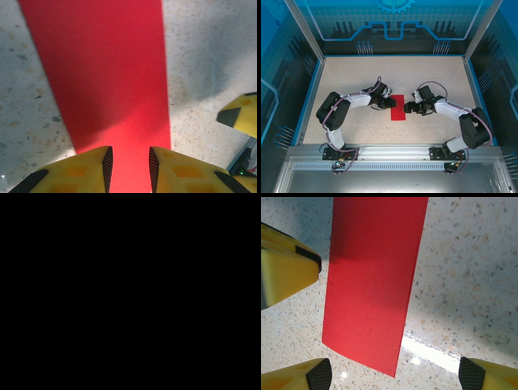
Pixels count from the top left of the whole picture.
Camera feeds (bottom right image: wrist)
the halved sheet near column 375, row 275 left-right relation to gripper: left
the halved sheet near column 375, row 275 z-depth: 147 mm
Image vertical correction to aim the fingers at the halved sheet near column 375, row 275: up
